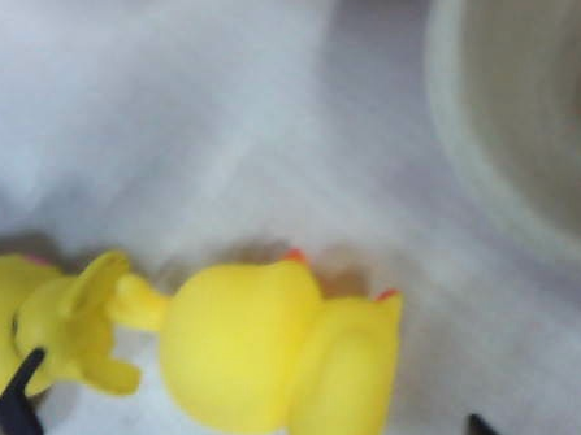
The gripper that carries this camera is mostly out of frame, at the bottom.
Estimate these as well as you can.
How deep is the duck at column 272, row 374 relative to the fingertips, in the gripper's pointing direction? 17 millimetres
